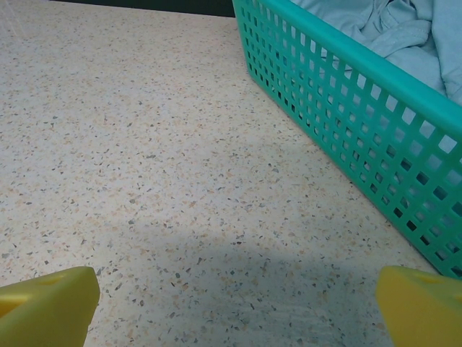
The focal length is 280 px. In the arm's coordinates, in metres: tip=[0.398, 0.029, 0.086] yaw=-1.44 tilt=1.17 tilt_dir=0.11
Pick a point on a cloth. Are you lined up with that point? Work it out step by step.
Cloth: pixel (390, 29)
Where the gripper would land if lowered straight down: (230, 334)
Offset right in the picture: about 0.149 m
Offset up in the picture: about 0.245 m
Picture right, in the arm's axes = (cos(yaw), sin(yaw)) = (cos(-1.44), sin(-1.44)) = (0.130, -0.991)
Picture up, in the arm's axes = (-sin(yaw), cos(yaw)) = (0.991, 0.130)
Move = offset right * picture right + offset up * picture up = 0.149 * (0.130, -0.991) + 0.245 * (0.991, 0.130) = (0.262, -0.116) m
Target = tip + move = (0.398, 0.029) + (0.262, -0.116) = (0.660, -0.087) m
Length of the move = sqrt(0.262^2 + (-0.116)^2) = 0.287 m
Lined up (within 0.02 m)? 0.287 >= 0.02, so no
